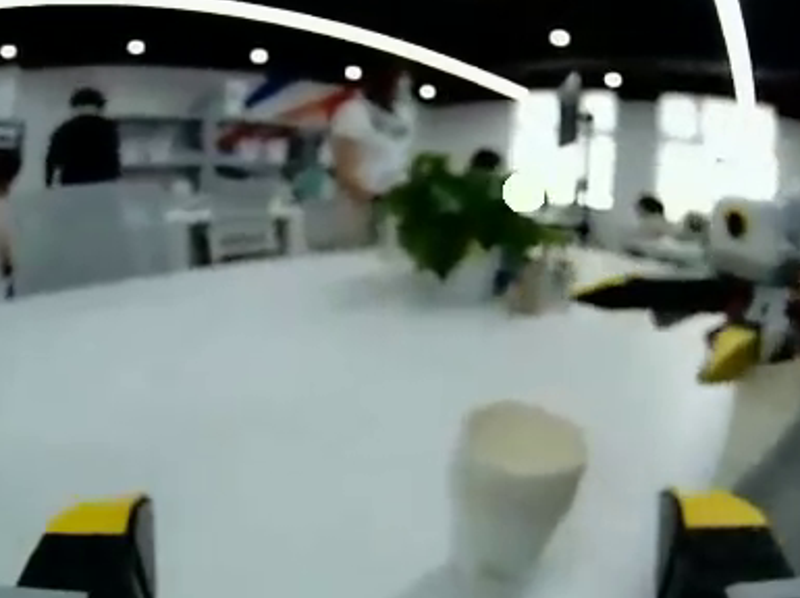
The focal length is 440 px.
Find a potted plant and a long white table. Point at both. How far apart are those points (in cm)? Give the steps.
Potted plant: at (460, 227), depth ≈ 82.0 cm
Long white table: at (221, 403), depth ≈ 45.8 cm
Gap across the image ≈ 41.2 cm
Depth gap = 82.0 - 45.8 = 36.2 cm
Distance = sqrt(gap across the image^2 + depth gap^2) = sqrt(41.2^2 + 36.2^2) = 54.8 cm
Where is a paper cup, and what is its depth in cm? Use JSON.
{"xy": [516, 486], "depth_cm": 19.3}
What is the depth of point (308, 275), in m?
1.117
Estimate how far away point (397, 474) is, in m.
0.362
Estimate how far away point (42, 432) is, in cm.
34.5
